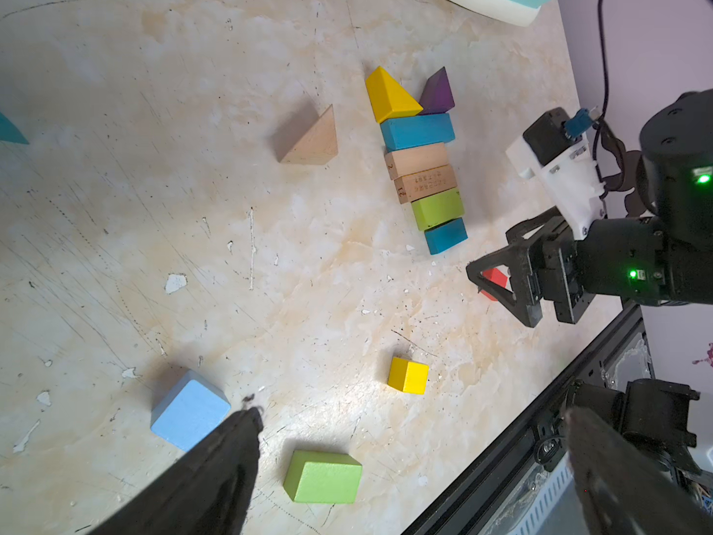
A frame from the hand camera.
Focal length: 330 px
Which direction, right or left as seen by the camera, moves the light blue block at column 190, row 412 horizontally farther from the yellow wooden cube at column 408, row 373?
Answer:
left
After rotating the image 180 degrees, is the light blue block at column 190, row 412 on the left or right of the yellow wooden cube at column 408, row 373?
Answer:
right
